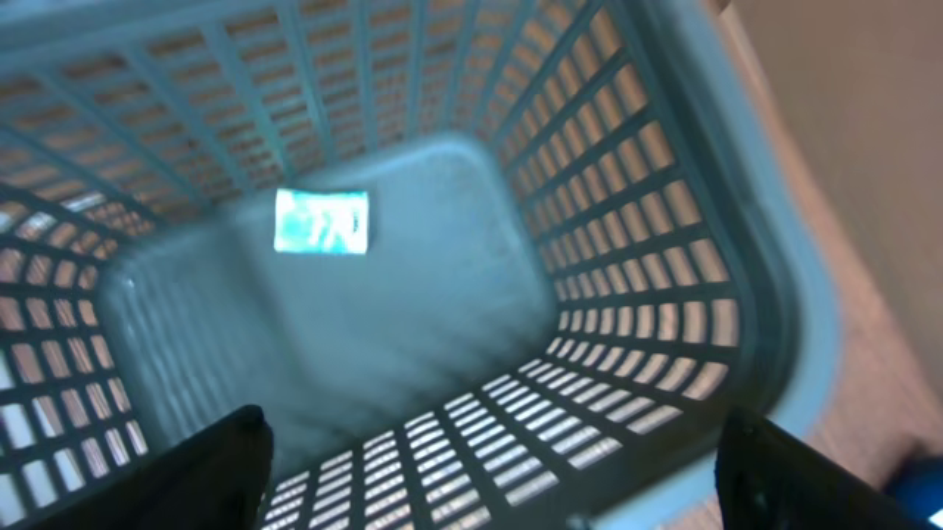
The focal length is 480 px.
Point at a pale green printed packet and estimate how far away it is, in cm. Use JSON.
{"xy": [321, 220], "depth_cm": 41.0}
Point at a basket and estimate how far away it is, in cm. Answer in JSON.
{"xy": [495, 370], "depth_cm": 43.1}
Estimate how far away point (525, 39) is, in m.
0.309
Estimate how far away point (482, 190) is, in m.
0.453
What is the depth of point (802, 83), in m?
0.565
